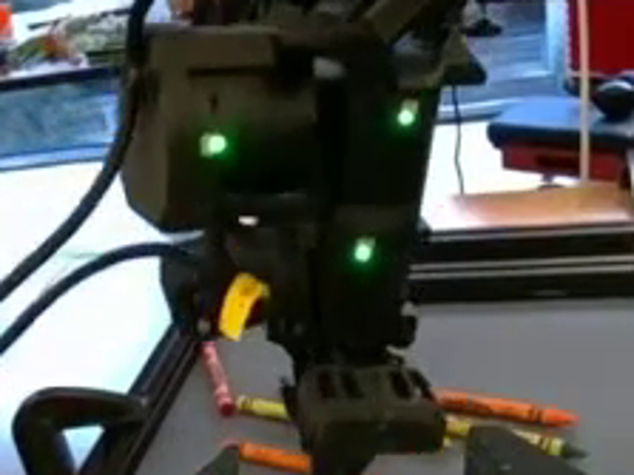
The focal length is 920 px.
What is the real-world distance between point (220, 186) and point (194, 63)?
4.6cm

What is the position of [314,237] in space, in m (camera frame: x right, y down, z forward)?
(-0.002, 0.001, 0.372)

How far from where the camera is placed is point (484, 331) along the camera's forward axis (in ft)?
1.85

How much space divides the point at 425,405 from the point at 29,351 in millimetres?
2206

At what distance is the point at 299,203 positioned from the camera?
364 millimetres

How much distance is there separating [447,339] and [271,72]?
26.9 centimetres

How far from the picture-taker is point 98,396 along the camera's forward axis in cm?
50.0

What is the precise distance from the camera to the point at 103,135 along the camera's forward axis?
3.57 meters

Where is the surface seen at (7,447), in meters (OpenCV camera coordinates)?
(-0.700, 0.473, 1.996)

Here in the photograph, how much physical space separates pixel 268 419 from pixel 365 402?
0.561 feet

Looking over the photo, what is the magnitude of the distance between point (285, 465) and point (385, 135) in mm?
200

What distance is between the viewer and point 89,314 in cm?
254.4

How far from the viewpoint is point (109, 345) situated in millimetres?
2373

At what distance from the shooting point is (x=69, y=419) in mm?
503

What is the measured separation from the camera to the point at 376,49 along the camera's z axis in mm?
337

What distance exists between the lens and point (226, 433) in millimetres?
508

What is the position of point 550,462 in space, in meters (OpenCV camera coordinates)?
(0.023, 0.023, 0.093)
